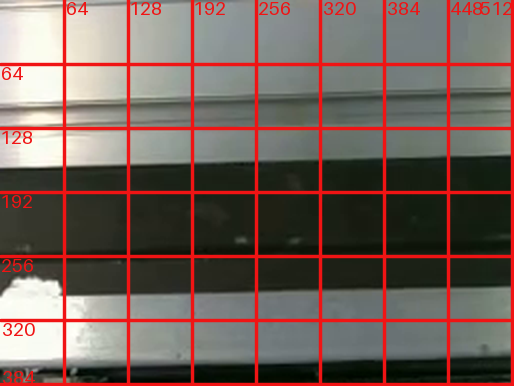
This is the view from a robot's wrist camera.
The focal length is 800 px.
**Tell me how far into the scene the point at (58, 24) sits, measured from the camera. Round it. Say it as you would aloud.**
Twenty-five centimetres.

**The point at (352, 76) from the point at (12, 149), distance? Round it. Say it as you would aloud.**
Eleven centimetres.

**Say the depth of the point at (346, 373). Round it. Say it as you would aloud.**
Twenty-two centimetres.

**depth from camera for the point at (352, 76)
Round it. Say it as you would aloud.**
Twenty-six centimetres.

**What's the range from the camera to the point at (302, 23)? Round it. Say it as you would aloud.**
Twenty-six centimetres.

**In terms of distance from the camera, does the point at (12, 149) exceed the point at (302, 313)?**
Yes.

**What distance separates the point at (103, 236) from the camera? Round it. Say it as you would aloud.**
Seven centimetres.

